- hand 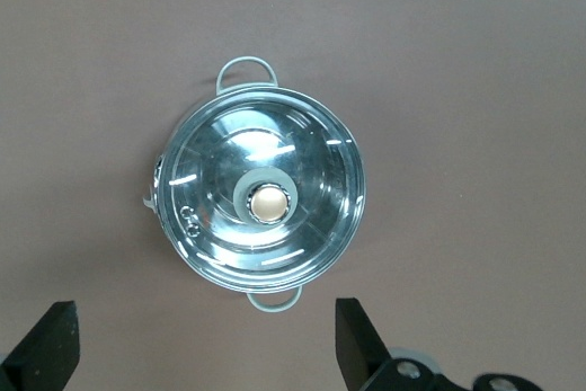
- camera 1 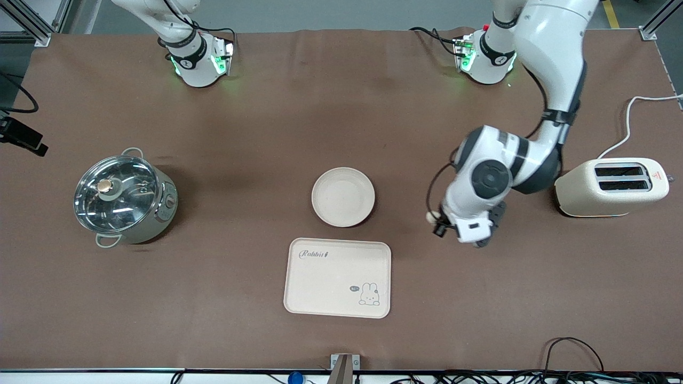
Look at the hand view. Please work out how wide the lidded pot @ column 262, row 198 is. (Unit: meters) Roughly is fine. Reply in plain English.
The width of the lidded pot @ column 262, row 198 is 0.24 metres.

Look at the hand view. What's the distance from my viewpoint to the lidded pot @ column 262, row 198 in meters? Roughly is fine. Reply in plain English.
The distance from the camera to the lidded pot @ column 262, row 198 comes out to 0.45 metres.

